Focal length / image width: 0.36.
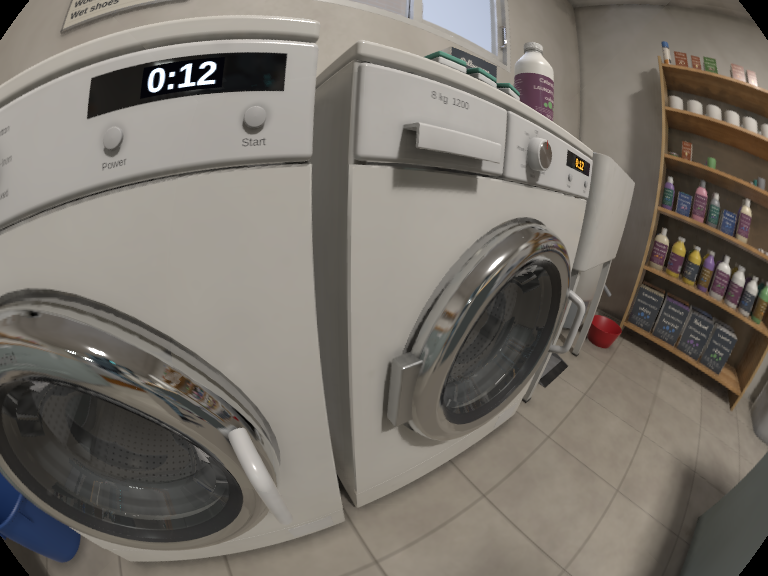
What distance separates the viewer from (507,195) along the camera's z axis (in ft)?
1.134

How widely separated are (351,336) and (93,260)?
262 mm

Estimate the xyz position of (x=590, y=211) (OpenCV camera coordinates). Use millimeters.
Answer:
(557, -206, 577)

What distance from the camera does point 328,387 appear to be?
43.5cm

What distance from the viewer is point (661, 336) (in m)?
0.988

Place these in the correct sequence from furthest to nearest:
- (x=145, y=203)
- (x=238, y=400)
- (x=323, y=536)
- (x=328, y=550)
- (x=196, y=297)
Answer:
(x=323, y=536), (x=328, y=550), (x=238, y=400), (x=196, y=297), (x=145, y=203)

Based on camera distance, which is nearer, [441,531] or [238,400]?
[238,400]

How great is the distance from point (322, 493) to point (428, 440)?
0.246m

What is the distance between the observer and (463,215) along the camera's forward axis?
0.316 m

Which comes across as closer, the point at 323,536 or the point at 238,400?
the point at 238,400

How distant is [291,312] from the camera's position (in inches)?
8.97

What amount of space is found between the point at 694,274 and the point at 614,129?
108.6 centimetres

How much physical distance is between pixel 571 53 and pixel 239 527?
2.646 meters

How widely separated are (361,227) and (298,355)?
13.5 centimetres

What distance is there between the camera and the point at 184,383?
0.540ft

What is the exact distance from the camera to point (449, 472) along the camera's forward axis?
0.633 metres

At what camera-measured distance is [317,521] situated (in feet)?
1.375

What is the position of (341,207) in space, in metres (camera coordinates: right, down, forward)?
(-0.041, -0.077, 0.255)

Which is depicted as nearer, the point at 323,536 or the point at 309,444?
the point at 309,444

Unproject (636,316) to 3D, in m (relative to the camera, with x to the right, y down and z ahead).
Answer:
(1.492, 0.168, 1.136)

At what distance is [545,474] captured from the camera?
58.5cm

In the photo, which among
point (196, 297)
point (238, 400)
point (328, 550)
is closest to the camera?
point (196, 297)

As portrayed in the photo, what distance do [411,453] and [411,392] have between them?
0.257 meters
